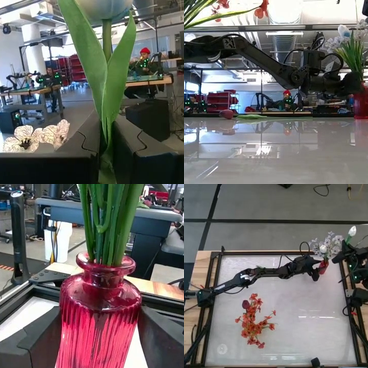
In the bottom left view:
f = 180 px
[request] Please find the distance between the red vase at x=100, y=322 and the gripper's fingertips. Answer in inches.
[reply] 0.5 inches.
